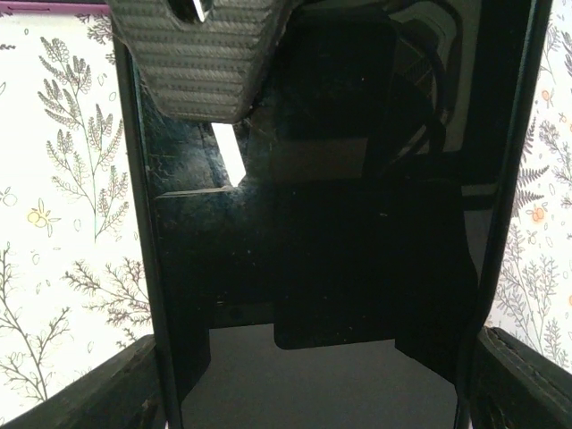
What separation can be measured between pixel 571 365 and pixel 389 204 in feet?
1.047

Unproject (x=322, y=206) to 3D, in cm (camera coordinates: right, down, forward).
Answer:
(0.8, -0.2, 8.2)

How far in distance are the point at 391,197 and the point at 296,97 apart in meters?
0.029

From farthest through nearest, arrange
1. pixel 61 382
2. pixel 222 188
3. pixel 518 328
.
pixel 518 328, pixel 61 382, pixel 222 188

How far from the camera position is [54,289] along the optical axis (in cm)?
19.3

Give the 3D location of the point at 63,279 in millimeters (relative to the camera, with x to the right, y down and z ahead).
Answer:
(-108, 32, 195)

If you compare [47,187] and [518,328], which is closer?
[47,187]

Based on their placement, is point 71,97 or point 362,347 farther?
point 71,97

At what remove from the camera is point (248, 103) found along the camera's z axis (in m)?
0.067

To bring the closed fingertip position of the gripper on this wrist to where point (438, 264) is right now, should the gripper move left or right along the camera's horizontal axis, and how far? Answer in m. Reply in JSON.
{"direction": "right", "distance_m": 0.026}

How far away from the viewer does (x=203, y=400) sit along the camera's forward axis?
0.091 m

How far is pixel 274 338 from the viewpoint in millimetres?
88

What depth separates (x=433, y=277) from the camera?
8.5 centimetres

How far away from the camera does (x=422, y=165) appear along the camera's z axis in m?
0.081

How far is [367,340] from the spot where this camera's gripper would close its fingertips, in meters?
0.013

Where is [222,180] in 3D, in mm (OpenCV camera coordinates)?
(-13, -7, 80)

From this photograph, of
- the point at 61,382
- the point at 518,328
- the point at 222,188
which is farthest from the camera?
the point at 518,328

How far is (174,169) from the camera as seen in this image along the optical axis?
0.265 feet

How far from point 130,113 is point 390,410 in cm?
9.3

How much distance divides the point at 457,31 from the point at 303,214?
4.9 cm

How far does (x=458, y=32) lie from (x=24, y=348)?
217 mm

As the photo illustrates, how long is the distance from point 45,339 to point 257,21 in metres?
0.193

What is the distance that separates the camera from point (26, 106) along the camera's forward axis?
19.9 cm

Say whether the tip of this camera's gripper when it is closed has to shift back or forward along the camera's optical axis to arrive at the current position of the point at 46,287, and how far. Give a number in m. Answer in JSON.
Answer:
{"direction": "forward", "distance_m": 0.098}

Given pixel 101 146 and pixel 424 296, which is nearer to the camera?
pixel 424 296

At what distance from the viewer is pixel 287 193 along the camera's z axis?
81 mm

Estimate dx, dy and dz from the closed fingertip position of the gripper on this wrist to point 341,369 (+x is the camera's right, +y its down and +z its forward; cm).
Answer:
(0.5, 0.2, -0.4)
